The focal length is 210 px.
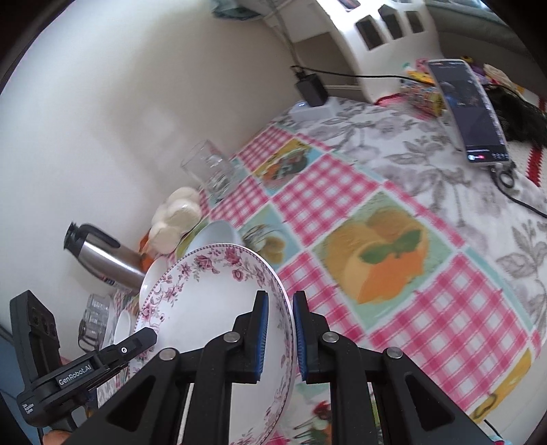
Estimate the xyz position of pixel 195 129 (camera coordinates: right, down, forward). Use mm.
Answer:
(-229, -314, 496)

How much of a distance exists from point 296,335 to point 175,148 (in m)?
0.597

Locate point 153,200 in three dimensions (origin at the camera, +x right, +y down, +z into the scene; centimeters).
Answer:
(-38.7, -12.7, 56.6)

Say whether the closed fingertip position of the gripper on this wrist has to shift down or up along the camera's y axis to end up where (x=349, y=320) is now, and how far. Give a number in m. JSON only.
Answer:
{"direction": "down", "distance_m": 0.038}

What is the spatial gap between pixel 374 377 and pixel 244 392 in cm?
9.3

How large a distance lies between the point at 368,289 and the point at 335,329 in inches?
1.94

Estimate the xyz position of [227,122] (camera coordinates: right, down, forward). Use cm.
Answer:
(-14.1, -33.9, 51.9)

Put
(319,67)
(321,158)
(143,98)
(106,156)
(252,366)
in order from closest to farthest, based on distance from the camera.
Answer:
1. (252,366)
2. (321,158)
3. (143,98)
4. (106,156)
5. (319,67)

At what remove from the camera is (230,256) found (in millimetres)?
165

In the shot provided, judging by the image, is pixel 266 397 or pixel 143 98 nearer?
pixel 266 397

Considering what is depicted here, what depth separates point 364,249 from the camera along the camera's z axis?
20.6cm

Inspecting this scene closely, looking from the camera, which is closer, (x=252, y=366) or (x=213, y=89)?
(x=252, y=366)

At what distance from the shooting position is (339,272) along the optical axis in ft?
0.689

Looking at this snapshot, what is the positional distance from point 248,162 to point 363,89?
0.985 feet

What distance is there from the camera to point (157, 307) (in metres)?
0.180

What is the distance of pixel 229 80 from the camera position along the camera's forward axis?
0.440 metres

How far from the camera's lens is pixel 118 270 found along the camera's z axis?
44.1cm

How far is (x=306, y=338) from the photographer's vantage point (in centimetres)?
7.8

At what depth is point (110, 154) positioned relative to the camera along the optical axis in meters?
0.423

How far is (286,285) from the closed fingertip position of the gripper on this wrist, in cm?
11.3

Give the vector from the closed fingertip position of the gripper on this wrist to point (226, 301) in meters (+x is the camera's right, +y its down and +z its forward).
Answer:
(-0.043, 0.013, 0.038)

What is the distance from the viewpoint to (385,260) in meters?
0.187

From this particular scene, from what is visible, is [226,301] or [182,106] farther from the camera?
[182,106]

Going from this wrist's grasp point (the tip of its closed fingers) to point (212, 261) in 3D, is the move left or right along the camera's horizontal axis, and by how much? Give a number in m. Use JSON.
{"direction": "left", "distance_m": 0.058}

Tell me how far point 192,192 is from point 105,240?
0.259 metres

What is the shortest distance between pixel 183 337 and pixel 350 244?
19.3 cm

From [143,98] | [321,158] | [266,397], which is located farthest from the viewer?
[143,98]
